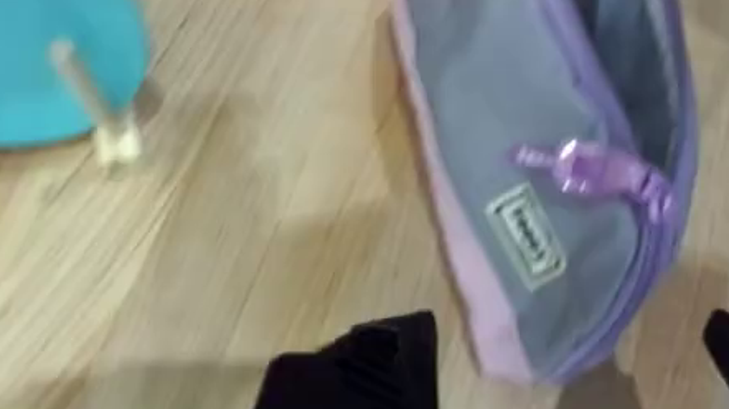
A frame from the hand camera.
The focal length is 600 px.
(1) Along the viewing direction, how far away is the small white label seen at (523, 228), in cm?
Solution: About 24.6 cm.
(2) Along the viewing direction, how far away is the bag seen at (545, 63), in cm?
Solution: About 22.3 cm.
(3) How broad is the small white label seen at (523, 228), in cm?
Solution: About 2.1 cm.
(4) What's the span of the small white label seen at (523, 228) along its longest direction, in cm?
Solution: About 4.1 cm.
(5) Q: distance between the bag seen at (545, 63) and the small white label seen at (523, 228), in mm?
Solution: About 64 mm.
